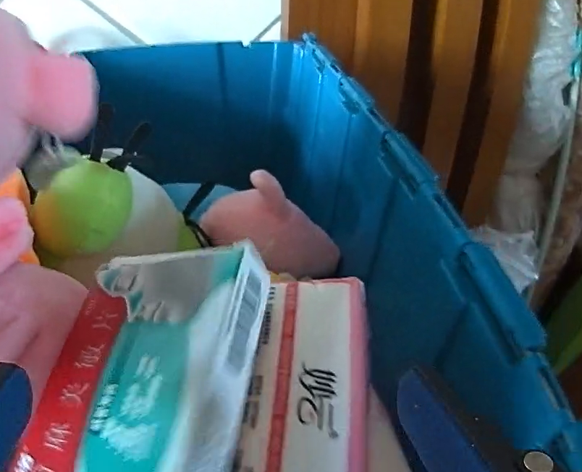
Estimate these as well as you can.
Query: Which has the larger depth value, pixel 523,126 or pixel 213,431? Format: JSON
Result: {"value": "pixel 523,126"}
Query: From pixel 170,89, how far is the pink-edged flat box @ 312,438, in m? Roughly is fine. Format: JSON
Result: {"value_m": 0.50}
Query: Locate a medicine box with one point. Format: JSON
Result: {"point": [145, 402]}
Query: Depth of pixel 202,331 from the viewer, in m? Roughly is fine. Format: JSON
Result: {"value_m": 0.13}
